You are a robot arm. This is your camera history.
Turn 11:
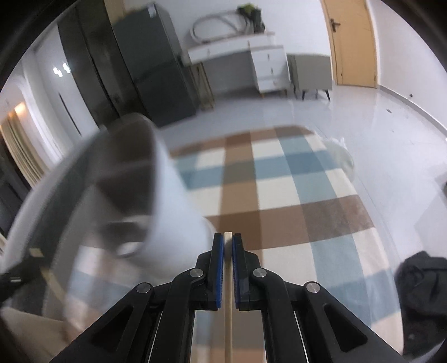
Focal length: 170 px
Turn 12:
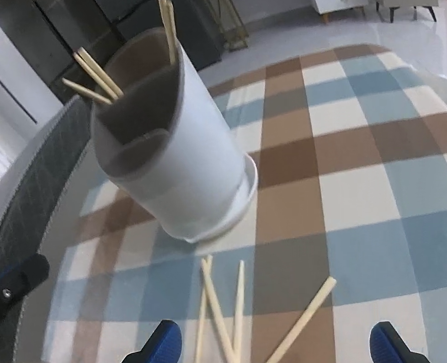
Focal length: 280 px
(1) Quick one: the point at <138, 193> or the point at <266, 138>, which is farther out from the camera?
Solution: The farther one is the point at <266, 138>.
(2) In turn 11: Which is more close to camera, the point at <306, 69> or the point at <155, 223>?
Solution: The nearer one is the point at <155, 223>.
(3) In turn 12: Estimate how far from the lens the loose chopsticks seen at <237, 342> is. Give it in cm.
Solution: The loose chopsticks seen at <237, 342> sits about 18.6 centimetres away.
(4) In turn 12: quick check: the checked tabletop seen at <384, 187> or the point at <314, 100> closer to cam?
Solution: The checked tabletop seen at <384, 187> sits closer.
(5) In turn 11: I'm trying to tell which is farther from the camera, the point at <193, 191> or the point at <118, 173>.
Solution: The point at <193, 191> is more distant.
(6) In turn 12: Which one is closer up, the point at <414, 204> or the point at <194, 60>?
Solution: The closer one is the point at <414, 204>.
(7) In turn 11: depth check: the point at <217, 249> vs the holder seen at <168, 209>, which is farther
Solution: Looks like the holder seen at <168, 209>.
